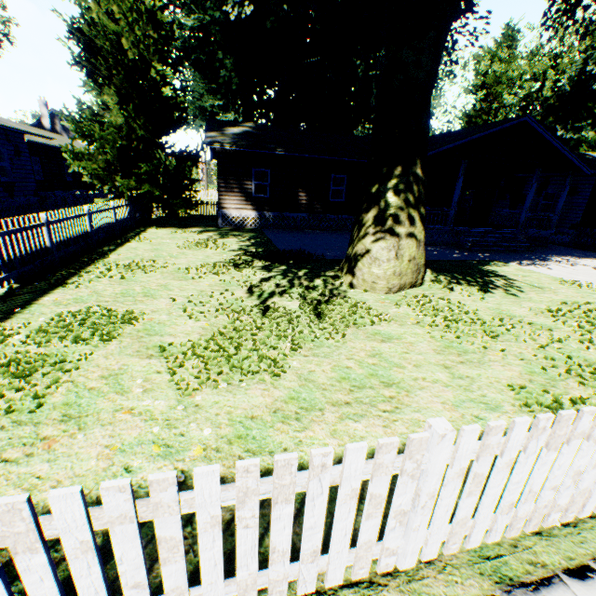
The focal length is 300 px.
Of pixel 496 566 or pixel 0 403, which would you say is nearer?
pixel 496 566

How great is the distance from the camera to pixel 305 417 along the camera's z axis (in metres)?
3.59

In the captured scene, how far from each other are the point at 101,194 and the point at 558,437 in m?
42.9

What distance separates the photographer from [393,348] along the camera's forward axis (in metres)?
5.34

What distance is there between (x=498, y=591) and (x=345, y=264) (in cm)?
819

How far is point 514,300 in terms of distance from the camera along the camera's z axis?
27.6 ft

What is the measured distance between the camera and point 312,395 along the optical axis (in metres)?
3.99

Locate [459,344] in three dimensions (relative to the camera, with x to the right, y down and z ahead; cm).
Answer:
(306, 87, 565)

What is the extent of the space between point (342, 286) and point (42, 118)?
5816 cm

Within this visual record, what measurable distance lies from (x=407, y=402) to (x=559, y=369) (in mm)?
3140

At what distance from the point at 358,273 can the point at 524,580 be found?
22.8 ft

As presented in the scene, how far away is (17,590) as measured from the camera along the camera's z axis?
1953mm

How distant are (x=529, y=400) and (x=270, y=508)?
3.75 metres

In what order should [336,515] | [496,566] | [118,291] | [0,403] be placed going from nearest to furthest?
[336,515]
[496,566]
[0,403]
[118,291]

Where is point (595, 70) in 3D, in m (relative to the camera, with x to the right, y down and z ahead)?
(26.18, -20.03, 26.22)

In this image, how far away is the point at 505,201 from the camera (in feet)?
82.8

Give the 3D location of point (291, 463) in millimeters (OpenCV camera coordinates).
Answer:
(-36, 848, 1529)

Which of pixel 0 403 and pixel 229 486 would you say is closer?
pixel 229 486

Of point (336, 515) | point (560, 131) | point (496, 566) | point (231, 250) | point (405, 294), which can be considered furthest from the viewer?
point (560, 131)

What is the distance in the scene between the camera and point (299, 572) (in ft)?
6.23

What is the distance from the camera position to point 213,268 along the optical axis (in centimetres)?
955

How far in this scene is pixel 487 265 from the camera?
12656mm

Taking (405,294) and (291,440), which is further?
(405,294)
